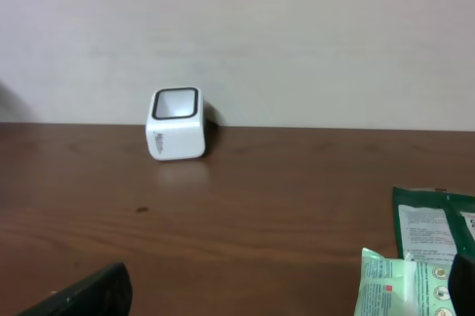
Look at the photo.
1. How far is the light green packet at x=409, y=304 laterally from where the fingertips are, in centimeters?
Right by 9.7 cm
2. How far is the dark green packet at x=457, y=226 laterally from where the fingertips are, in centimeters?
Right by 18.7 cm
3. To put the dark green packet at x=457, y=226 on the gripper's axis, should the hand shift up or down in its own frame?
Down
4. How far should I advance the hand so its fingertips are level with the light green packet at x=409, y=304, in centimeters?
10.9 cm
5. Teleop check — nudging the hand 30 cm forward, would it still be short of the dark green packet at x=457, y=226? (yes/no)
No
